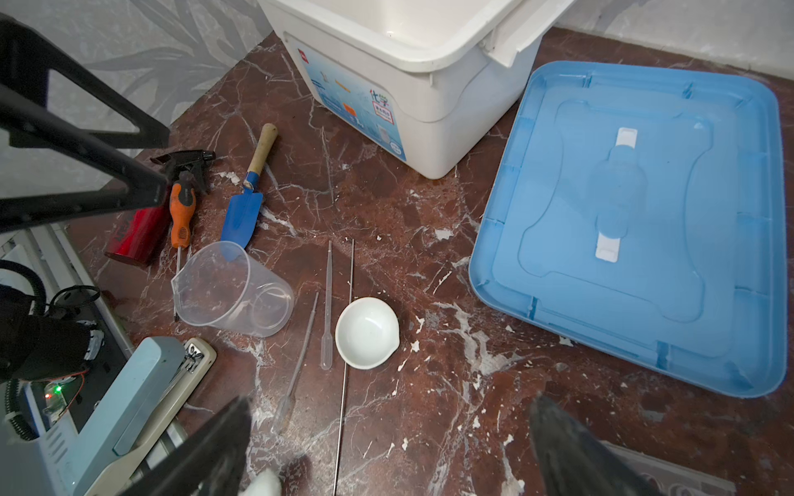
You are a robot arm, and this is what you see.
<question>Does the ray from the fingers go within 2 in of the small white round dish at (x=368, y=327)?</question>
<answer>No.</answer>
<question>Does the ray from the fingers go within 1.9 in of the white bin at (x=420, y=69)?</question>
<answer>No.</answer>
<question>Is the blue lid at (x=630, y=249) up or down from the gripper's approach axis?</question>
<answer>Down.</answer>
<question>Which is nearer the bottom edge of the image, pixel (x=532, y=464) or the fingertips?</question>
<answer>Pixel (x=532, y=464).</answer>
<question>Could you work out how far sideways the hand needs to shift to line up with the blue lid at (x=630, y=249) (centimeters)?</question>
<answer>24.7 cm to the right.</answer>
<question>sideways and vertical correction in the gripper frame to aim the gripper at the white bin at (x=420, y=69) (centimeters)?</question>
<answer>2.7 cm to the right / 10.5 cm up.</answer>
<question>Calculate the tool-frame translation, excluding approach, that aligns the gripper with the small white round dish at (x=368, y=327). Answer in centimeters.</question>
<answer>1.6 cm to the left / 11.3 cm down.</answer>
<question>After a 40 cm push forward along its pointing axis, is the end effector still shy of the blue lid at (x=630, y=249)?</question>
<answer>No.</answer>
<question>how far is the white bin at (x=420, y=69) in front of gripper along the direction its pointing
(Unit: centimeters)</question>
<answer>16.9 cm.</answer>
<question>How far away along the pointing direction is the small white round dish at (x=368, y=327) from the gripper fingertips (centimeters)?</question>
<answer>16.6 cm.</answer>
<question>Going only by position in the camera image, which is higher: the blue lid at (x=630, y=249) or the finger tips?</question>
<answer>The blue lid at (x=630, y=249).</answer>
